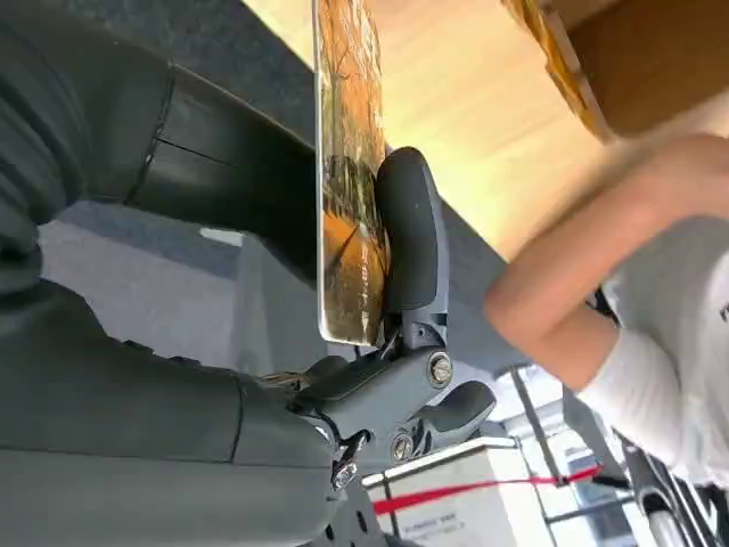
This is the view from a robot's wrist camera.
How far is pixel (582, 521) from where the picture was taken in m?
4.50

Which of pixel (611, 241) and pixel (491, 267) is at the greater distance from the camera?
pixel (491, 267)

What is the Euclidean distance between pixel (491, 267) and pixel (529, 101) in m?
1.93

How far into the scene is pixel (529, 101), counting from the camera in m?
0.34

